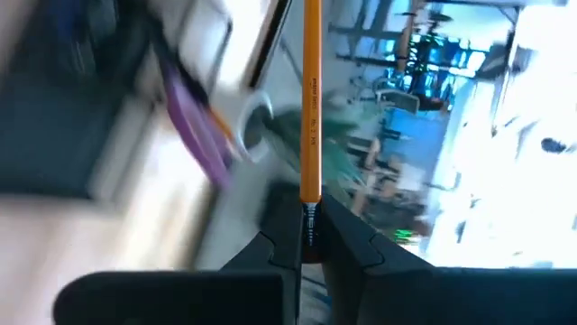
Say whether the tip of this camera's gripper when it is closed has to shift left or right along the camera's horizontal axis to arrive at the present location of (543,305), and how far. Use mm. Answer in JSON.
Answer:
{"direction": "right", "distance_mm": 22}

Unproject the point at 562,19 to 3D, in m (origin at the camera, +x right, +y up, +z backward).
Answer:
(2.967, 1.537, -3.139)

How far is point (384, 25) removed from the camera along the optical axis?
11.031 ft

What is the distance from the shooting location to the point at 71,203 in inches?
11.01

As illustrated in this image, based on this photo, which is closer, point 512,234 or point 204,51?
point 204,51

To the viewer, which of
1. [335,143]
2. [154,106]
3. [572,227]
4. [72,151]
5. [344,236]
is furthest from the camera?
[572,227]

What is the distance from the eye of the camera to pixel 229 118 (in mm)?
393

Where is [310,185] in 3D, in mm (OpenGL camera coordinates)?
(8, -8, -99)

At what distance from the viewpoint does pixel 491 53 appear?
3.343 meters

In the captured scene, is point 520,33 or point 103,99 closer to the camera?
point 103,99

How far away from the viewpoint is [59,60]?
23.5cm

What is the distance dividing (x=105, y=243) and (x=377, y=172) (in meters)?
3.629

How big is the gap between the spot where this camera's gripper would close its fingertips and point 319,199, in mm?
12

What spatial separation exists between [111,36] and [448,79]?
3.945m

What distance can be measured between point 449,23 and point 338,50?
4.173ft

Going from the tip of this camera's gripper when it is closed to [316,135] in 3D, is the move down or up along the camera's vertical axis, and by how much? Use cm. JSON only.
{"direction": "up", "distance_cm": 2.8}

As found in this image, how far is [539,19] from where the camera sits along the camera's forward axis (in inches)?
125.60

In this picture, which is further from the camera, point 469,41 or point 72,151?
point 469,41

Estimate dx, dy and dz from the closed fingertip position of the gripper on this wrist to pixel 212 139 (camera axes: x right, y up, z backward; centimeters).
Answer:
(-7.1, 3.7, -13.0)

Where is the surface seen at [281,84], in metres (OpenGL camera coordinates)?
(-0.045, 0.675, -2.545)

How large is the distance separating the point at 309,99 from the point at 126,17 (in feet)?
0.829

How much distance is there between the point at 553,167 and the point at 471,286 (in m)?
4.243

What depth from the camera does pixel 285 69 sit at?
2.526m

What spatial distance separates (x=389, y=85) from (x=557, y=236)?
2.434 meters

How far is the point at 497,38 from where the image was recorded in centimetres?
316.0

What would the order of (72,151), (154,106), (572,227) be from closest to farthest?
(72,151) → (154,106) → (572,227)

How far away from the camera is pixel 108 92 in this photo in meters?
0.281
